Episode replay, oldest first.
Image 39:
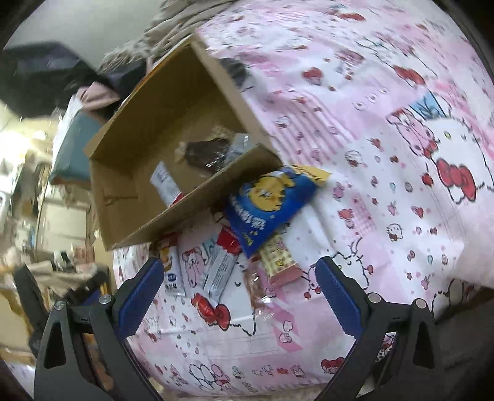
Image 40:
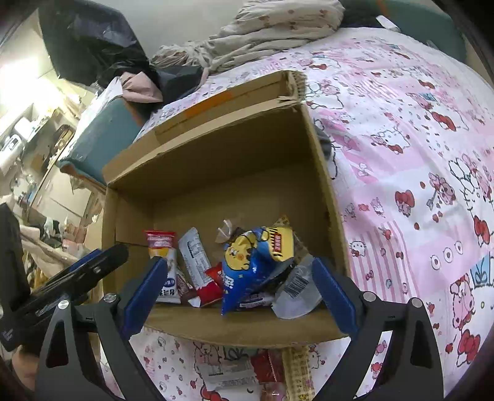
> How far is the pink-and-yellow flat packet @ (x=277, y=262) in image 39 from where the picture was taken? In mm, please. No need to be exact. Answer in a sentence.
Relative to the camera, the pink-and-yellow flat packet @ (x=277, y=262) in image 39 sits at a depth of 181mm.
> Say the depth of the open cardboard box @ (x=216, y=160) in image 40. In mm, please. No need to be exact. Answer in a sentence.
The depth of the open cardboard box @ (x=216, y=160) in image 40 is 215mm.
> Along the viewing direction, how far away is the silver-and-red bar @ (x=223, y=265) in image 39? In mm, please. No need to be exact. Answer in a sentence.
From the lens, the silver-and-red bar @ (x=223, y=265) in image 39 is about 220mm away.
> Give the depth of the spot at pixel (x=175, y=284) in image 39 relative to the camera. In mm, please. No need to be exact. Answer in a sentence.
Seen from the camera, the spot at pixel (x=175, y=284) in image 39 lies at a depth of 258mm.
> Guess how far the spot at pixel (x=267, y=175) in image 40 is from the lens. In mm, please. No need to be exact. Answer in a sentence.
The camera is separated from the spot at pixel (x=267, y=175) in image 40 by 245mm.
